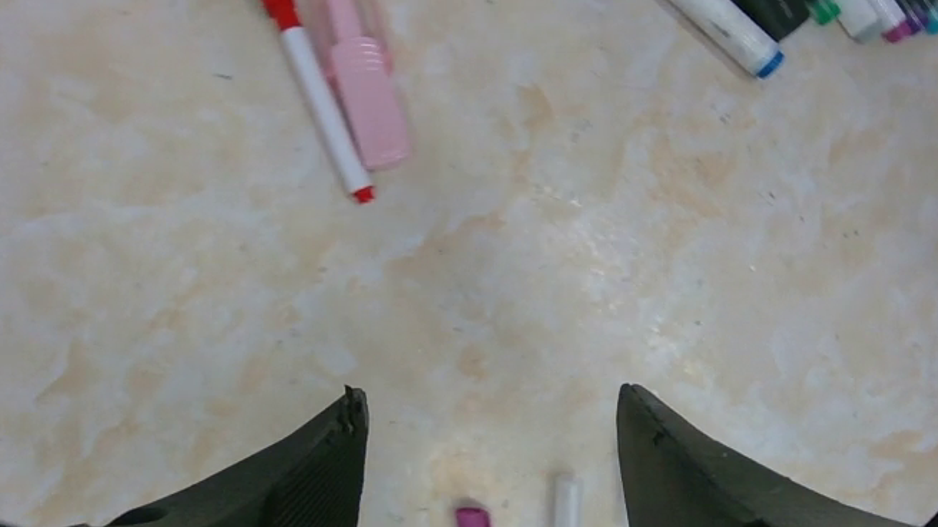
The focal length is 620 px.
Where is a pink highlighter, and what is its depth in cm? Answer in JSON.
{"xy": [358, 52], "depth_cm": 24.0}
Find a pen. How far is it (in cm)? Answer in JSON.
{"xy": [315, 95], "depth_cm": 24.2}
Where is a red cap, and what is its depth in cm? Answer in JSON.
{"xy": [274, 6], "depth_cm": 23.6}
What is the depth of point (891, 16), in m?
0.280
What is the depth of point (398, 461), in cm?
26.1
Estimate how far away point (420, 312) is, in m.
0.260
